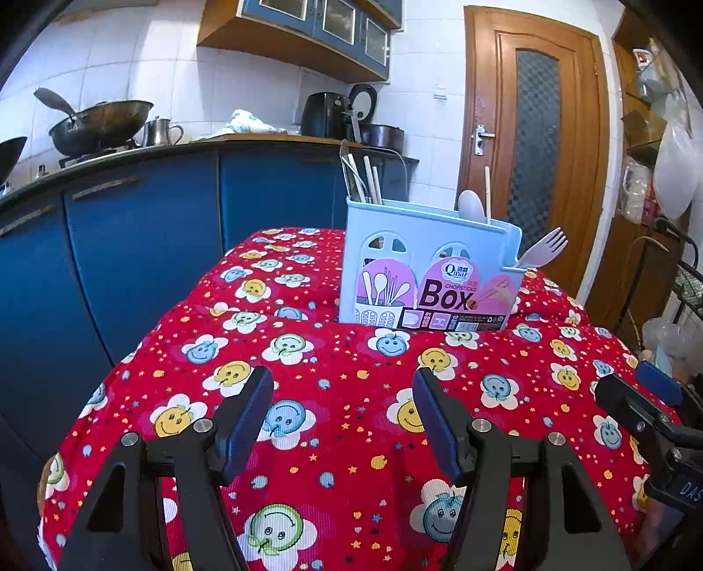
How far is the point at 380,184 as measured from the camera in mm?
1198

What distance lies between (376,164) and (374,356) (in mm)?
1118

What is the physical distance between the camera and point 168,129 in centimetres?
66.6

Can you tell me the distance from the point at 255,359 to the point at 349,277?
0.107 m

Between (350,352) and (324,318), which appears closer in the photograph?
(350,352)

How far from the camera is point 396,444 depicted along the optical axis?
144 mm

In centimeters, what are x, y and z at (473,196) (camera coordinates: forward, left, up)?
(23.7, -12.9, 10.5)

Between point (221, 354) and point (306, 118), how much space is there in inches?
49.86

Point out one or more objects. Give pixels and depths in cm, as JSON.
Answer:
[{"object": "pale spoon", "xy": [471, 205], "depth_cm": 23.8}, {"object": "wooden door", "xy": [533, 131], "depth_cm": 95.5}, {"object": "red smiley-patterned tablecloth", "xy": [343, 421], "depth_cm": 15.8}, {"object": "pale fork", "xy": [542, 252], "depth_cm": 21.6}]

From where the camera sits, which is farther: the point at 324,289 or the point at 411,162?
the point at 411,162

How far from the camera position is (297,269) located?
1.154 feet

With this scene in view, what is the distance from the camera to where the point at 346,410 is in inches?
6.56

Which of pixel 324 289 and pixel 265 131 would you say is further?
pixel 265 131

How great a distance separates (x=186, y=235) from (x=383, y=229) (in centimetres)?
52.3

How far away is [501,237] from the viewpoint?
0.690 ft

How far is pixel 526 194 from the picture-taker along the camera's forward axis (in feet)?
3.722

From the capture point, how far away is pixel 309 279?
32.9 centimetres

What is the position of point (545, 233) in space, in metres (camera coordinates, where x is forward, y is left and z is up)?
(1.153, -1.094, 0.371)
